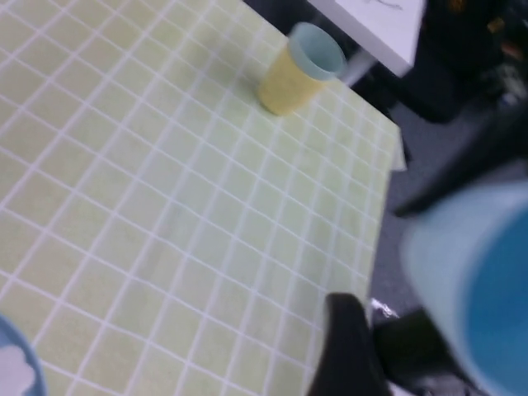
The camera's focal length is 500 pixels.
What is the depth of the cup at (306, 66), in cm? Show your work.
Real size ~ 12.7 cm
Endpoints: (277, 115), (327, 33)
Size in pixels = sqrt((327 - 277)**2 + (115 - 33)**2) = 96 px
Depth = focal length * real size / size in pixels = 500 * 12.7 / 96 = 66.1 cm
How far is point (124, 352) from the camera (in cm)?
42.2
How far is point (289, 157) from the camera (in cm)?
67.6
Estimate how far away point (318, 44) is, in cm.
68.3
